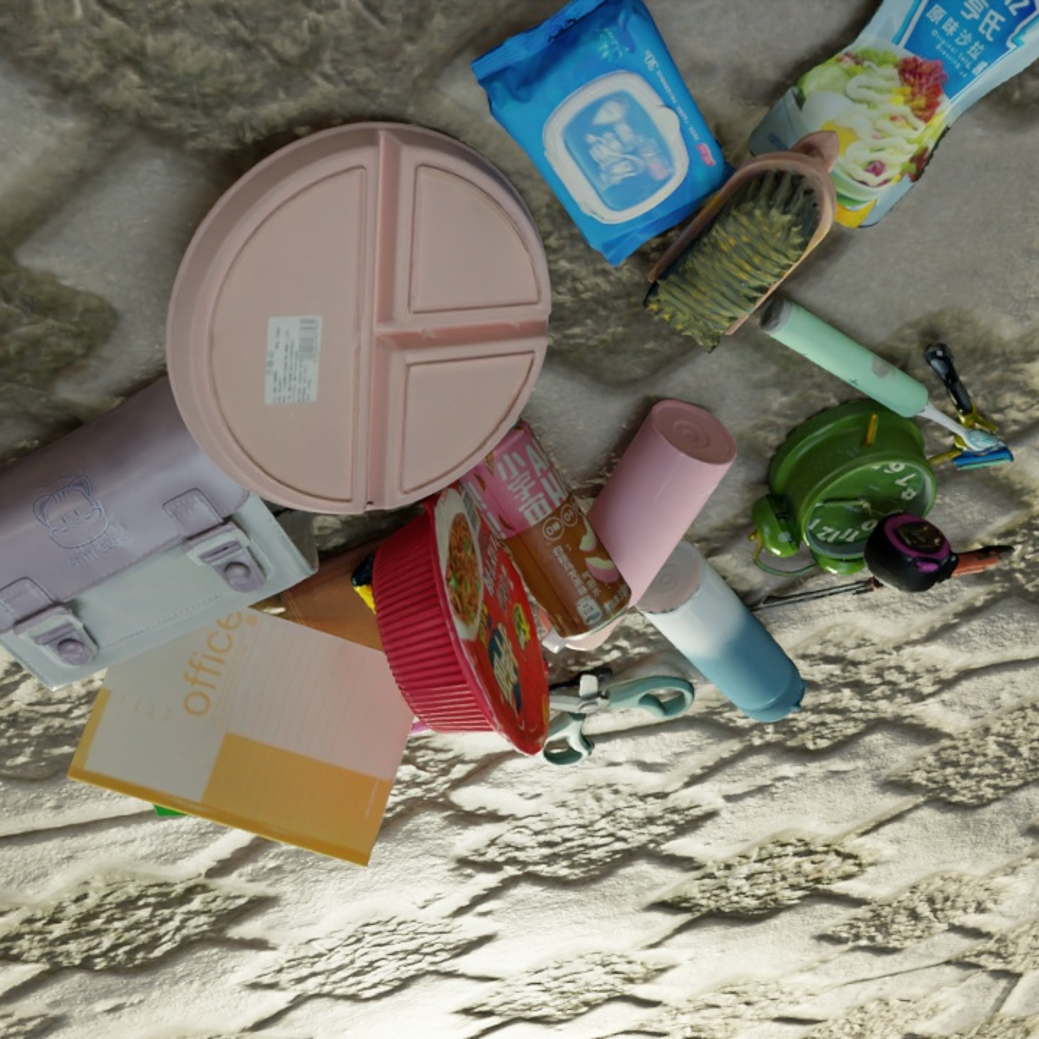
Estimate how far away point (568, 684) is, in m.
1.079
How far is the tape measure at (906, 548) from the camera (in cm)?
93.3
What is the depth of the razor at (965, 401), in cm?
94.7
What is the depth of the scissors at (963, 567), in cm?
103.9
